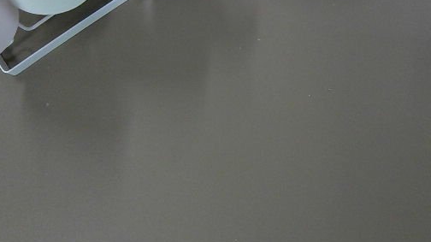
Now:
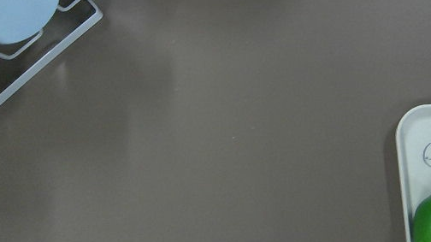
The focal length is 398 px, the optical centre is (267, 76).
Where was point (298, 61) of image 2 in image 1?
[382, 31]
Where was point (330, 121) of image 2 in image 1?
[406, 95]
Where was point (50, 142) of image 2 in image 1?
[130, 71]
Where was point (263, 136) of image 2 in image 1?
[338, 99]
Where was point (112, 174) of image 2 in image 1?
[186, 111]
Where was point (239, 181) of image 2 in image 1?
[309, 139]
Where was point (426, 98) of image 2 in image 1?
out of view
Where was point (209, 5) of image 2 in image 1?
out of view
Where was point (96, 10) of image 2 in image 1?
out of view
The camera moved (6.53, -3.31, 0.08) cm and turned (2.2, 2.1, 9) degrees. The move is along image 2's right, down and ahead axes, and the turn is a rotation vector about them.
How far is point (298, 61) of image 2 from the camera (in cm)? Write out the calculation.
Same point in image 1: (382, 31)
Lens distortion: small
With the camera's turn undone = (382, 31) rotated by (-2.2, -2.1, -9) degrees = (359, 31)
Shift in x = 359 - 298 = 61 px
Pixels from centre = 359 - 267 = 92 px
Depth = (focal length × move right - pixels from centre × move ahead) / shift = (398 × 6.53 - 92 × 0.08) / 61 = (2598.94 - 7.36) / 61 = 2591.58 / 61 = 42.5 cm
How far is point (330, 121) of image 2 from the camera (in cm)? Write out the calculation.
Same point in image 1: (406, 95)
Lens distortion: small
With the camera's turn undone = (406, 95) rotated by (-2.2, -2.1, -9) degrees = (393, 89)
Shift in x = 393 - 330 = 63 px
Pixels from centre = 393 - 267 = 126 px
Depth = (focal length × move right - pixels from centre × move ahead) / shift = (398 × 6.53 - 126 × 0.08) / 63 = (2598.94 - 10.08) / 63 = 2588.86 / 63 = 41.1 cm
